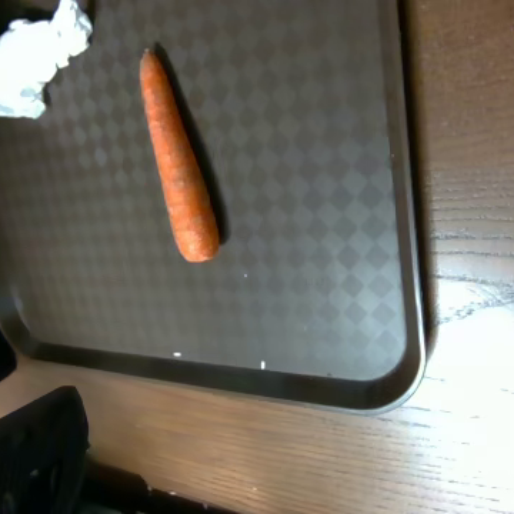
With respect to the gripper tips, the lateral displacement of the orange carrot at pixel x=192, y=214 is 7 cm to the left.
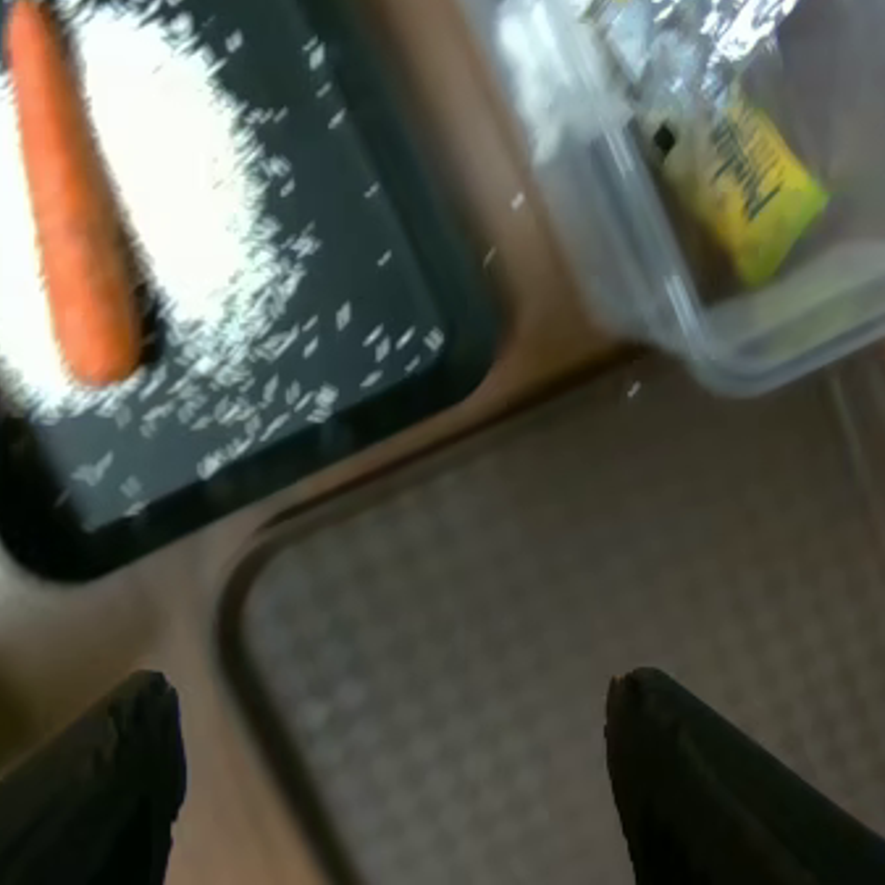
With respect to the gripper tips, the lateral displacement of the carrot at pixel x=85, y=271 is 10 cm to the left.
